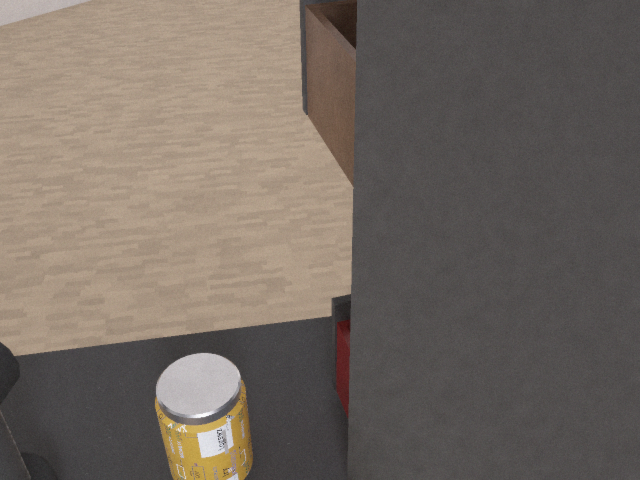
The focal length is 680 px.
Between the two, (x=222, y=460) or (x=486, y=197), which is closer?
(x=486, y=197)

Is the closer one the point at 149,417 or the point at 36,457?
the point at 36,457

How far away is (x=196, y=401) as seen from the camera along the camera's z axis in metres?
0.645

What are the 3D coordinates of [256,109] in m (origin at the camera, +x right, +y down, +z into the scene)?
(-0.269, -0.553, 2.896)

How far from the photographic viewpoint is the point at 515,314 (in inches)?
11.66

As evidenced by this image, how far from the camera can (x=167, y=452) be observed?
0.689 meters

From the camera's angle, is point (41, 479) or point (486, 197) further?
point (41, 479)

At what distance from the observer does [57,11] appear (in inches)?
154.73

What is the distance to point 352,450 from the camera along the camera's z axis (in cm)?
66.1

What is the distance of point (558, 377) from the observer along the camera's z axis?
272 millimetres

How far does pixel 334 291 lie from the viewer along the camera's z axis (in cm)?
196.0

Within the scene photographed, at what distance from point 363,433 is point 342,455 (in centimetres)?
15.6

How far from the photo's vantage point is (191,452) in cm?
65.9

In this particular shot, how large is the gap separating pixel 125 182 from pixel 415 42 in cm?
222.9

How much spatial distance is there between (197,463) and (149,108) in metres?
2.455

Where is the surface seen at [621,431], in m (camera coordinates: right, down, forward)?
(0.105, 0.067, 0.238)

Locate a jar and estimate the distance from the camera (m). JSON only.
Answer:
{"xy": [204, 419], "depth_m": 0.636}

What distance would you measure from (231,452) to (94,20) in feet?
11.910
